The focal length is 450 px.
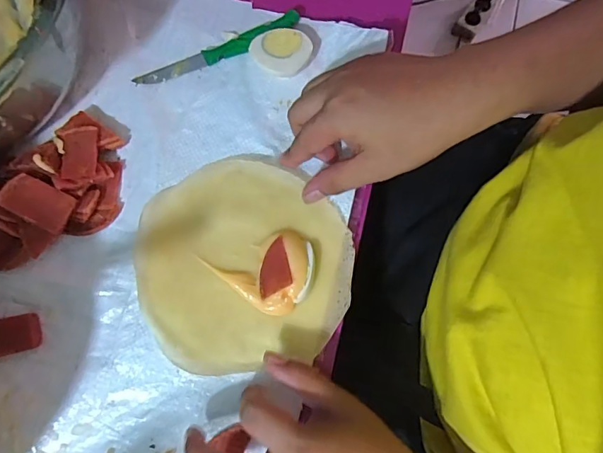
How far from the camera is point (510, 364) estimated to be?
11.25 inches

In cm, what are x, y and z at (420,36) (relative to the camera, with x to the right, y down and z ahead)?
(29.8, -47.8, 115.7)

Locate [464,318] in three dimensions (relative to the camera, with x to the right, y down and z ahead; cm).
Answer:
(11.1, 6.3, 31.5)

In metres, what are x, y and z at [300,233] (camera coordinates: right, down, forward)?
(-0.001, 0.005, 0.368)

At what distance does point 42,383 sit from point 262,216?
0.214 meters

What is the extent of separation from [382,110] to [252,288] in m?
0.166

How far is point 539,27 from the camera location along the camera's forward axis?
325 millimetres

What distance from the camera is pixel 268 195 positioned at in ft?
1.229

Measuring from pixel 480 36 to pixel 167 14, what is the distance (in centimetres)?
94.1

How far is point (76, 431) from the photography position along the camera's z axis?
0.339m

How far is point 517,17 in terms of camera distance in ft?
3.777

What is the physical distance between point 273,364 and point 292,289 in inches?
2.23

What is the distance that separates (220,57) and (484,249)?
0.266 m

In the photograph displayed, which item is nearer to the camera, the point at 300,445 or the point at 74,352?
the point at 300,445

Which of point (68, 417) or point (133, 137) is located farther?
point (133, 137)

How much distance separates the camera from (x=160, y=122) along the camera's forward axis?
38.6 cm

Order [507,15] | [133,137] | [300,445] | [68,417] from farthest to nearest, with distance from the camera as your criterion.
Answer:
[507,15] → [133,137] → [68,417] → [300,445]

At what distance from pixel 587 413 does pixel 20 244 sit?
389 millimetres

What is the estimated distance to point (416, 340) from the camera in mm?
404

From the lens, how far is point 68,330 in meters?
0.353

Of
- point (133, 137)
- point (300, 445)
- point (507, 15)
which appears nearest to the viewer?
point (300, 445)

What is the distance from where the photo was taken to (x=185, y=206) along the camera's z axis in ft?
1.201

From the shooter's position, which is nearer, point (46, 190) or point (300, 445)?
point (300, 445)
